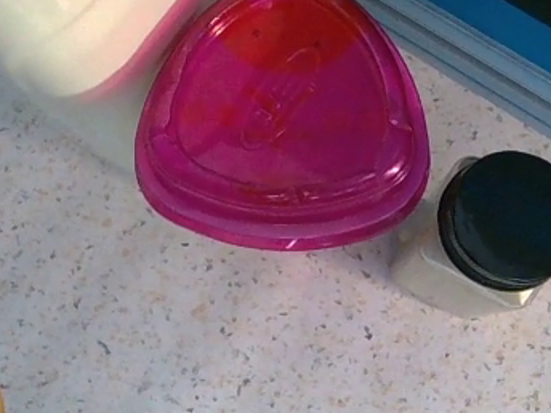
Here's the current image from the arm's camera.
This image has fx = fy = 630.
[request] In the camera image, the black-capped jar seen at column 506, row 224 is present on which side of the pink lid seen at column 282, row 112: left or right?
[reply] right
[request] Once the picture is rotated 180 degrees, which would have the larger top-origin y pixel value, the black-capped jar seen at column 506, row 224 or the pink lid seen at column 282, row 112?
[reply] the pink lid
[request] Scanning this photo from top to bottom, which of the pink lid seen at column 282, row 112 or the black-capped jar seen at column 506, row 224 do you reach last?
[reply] the black-capped jar
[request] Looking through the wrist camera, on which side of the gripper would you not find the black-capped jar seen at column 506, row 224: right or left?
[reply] left
